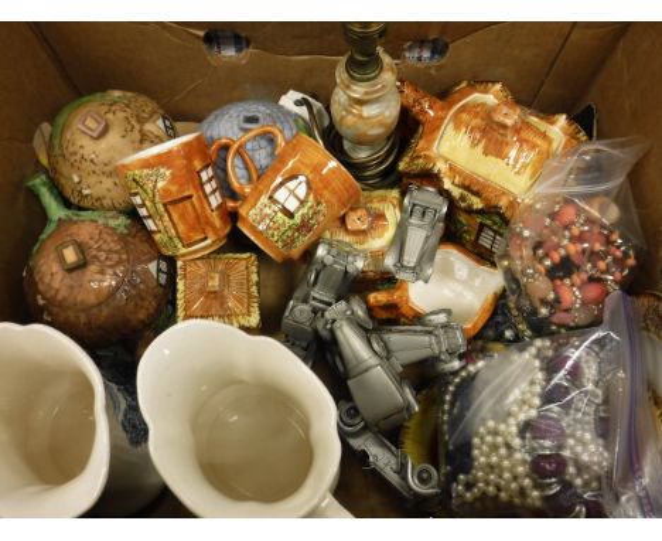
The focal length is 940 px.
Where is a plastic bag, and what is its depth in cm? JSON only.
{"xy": [573, 238], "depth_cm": 69.7}
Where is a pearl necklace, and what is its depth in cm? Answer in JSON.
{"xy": [539, 436], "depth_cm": 63.6}
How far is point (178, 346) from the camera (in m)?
0.604
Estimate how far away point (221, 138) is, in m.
0.728
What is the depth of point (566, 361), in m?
0.658
